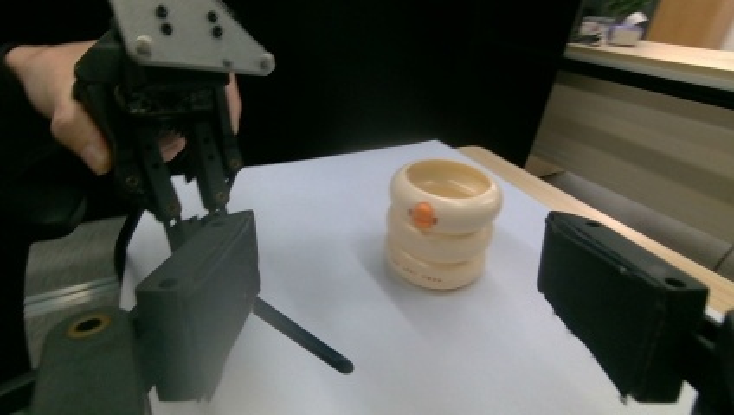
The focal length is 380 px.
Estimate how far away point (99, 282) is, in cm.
143.8
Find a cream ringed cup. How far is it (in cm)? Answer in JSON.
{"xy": [442, 223], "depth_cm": 31.1}
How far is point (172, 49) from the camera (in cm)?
15.3
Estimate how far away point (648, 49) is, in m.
1.485
